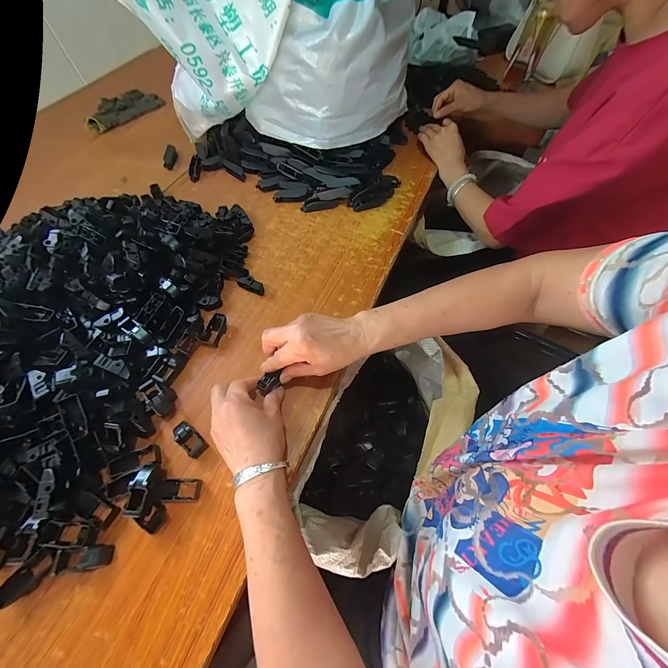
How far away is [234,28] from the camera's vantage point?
45.3 centimetres

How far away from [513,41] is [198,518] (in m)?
1.340

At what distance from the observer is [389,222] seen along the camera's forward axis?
1.824ft

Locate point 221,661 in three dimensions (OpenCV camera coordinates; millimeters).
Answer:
(-291, 849, 745)

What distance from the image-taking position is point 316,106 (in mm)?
517

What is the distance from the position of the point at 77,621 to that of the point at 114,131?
3.001 ft

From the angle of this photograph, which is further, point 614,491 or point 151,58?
point 151,58

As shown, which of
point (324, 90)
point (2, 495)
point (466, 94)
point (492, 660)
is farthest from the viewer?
point (466, 94)

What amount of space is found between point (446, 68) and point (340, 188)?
2.104ft

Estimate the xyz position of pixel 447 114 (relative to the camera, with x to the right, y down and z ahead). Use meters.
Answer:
(0.264, -0.511, 0.670)

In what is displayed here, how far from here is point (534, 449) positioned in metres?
0.228

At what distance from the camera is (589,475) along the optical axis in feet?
0.611

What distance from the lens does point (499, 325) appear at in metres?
0.356

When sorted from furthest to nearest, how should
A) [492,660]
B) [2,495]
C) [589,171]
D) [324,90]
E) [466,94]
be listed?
[466,94] > [324,90] > [589,171] > [2,495] > [492,660]

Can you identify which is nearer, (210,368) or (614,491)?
(614,491)

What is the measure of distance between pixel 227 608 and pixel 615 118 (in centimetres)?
71.2

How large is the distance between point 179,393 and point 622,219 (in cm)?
73.7

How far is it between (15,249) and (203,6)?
0.469 meters

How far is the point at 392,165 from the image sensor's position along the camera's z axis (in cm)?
63.5

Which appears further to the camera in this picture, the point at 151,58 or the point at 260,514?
the point at 151,58

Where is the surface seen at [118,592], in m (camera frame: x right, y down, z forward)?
(-0.225, 0.269, 0.300)

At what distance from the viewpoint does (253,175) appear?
62.1 centimetres

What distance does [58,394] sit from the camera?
0.346m
